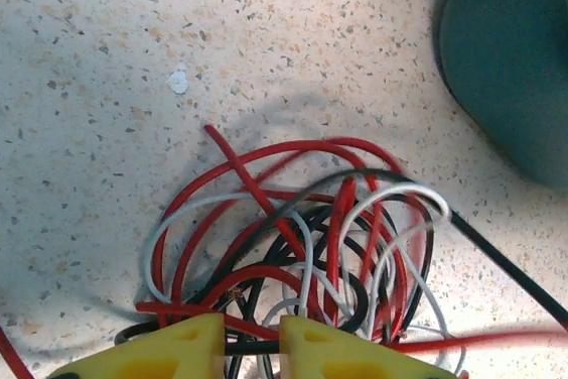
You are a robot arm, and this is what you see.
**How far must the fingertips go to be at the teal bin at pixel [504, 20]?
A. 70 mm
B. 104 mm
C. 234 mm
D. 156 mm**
D.

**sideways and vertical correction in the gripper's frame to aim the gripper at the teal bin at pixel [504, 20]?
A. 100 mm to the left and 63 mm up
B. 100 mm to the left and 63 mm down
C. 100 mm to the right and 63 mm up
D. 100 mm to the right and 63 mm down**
C.

